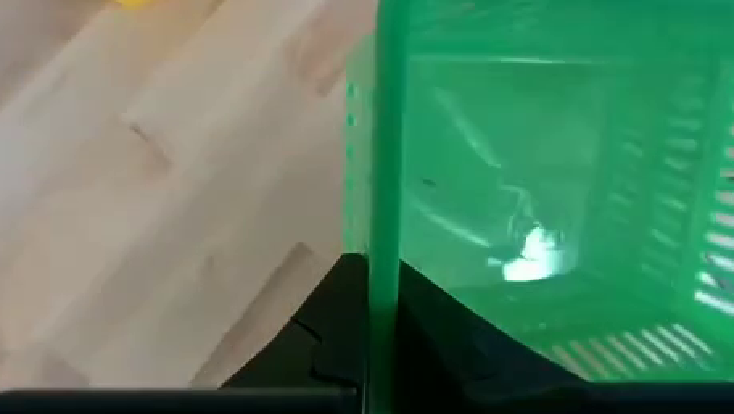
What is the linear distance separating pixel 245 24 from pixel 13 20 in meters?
0.131

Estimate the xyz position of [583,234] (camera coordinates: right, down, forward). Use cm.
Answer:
(9.9, 1.2, 24.6)

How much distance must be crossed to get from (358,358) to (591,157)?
20.6 centimetres

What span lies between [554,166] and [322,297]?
7.27 inches

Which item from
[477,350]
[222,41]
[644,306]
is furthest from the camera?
[222,41]

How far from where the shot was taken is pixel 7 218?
271 millimetres

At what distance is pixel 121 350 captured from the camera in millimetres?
290

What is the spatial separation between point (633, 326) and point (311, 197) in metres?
0.194

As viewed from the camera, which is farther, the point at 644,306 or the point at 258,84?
the point at 258,84

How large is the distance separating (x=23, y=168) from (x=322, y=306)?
27.1 cm

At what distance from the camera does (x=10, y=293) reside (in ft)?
0.885

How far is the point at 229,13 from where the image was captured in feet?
1.056

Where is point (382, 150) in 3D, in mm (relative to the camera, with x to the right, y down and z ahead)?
(2, -9, 82)

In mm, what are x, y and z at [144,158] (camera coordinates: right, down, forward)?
(-132, -29, 299)

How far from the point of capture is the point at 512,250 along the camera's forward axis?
0.799ft

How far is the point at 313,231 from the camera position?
0.337 meters

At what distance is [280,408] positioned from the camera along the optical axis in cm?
3.5

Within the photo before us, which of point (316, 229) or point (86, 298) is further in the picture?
point (316, 229)

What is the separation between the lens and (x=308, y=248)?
335 millimetres

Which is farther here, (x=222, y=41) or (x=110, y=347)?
(x=222, y=41)

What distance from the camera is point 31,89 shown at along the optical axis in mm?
277

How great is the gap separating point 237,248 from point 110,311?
80 mm

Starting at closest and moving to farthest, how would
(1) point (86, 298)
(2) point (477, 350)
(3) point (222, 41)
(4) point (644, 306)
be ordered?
(2) point (477, 350), (4) point (644, 306), (1) point (86, 298), (3) point (222, 41)
